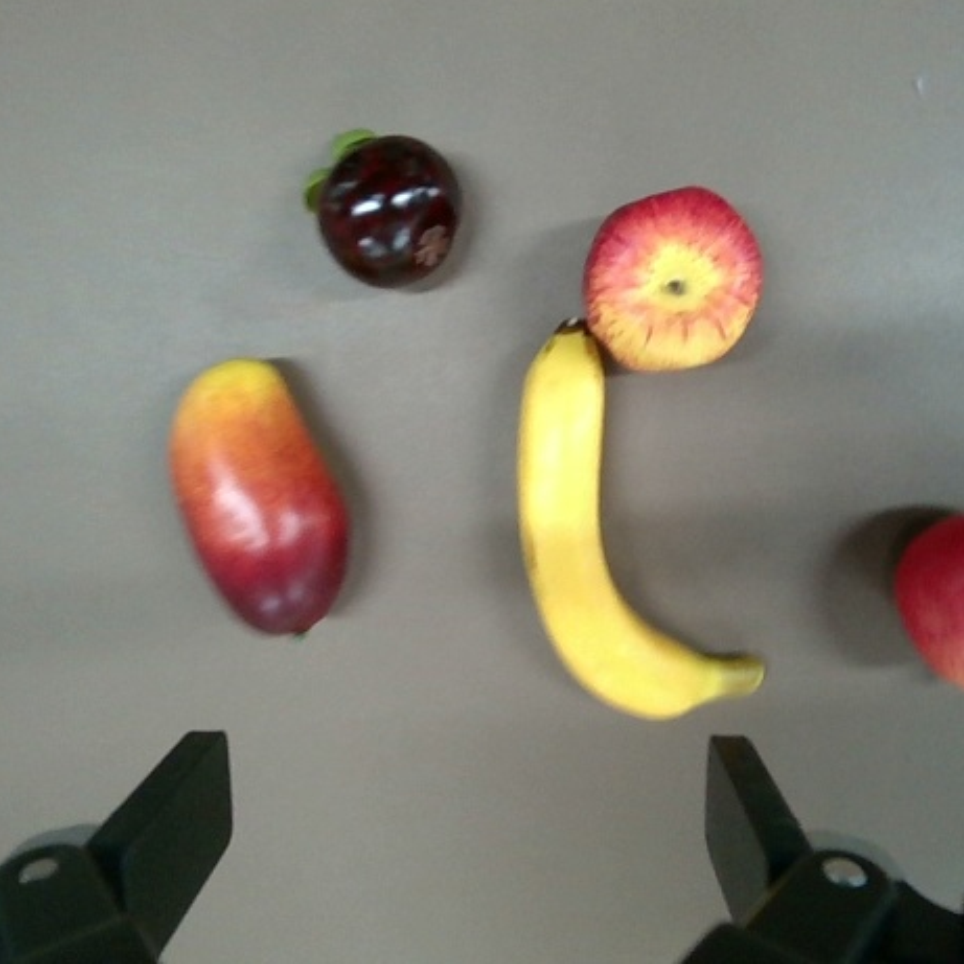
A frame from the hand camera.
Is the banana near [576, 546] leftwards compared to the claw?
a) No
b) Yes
a

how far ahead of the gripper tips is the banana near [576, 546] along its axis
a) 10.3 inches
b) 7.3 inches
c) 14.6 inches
b

